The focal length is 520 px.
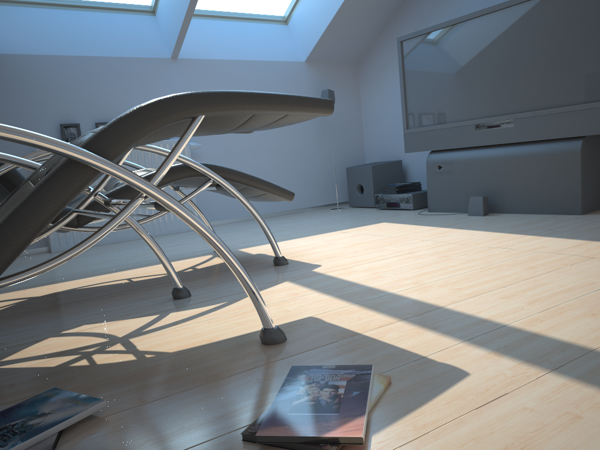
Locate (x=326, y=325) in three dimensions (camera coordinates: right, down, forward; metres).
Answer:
(0.08, 0.31, 1.58)

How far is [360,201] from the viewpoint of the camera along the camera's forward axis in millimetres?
5148

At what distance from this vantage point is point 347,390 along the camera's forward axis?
1058mm

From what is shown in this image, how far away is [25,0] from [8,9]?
162mm

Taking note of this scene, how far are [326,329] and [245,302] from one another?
49cm

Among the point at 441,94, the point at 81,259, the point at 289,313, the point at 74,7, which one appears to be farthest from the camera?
the point at 74,7

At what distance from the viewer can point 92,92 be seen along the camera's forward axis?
4170mm

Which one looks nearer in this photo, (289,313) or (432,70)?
(289,313)

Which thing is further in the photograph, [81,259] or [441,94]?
[441,94]

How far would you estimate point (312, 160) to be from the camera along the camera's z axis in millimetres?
5328

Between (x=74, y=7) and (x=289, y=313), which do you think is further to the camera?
(x=74, y=7)

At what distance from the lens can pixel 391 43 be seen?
513cm

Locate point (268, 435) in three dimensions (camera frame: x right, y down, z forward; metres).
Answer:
(-0.05, 0.37, 0.91)

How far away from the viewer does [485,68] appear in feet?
12.2

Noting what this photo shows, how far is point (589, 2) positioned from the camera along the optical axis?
3125 mm

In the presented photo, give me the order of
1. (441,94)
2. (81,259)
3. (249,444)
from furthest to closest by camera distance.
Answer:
(441,94), (81,259), (249,444)

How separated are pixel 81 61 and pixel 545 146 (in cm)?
351

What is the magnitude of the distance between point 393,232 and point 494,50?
4.97 ft

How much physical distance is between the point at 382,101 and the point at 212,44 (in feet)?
5.87

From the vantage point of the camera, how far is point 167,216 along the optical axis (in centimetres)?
442

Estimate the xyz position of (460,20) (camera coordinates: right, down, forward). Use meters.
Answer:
(1.18, -1.50, 3.80)

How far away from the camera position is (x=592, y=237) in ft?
8.38

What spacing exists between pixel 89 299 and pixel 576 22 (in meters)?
3.19
